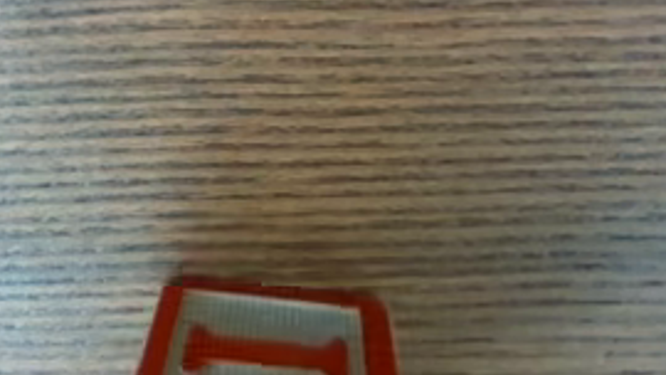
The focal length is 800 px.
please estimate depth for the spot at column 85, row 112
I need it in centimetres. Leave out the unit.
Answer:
9.7
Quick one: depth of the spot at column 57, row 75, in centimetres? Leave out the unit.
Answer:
9.5
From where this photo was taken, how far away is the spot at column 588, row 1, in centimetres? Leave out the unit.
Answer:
9.2
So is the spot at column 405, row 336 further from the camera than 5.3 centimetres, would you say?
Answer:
yep
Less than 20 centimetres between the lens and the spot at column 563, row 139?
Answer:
yep
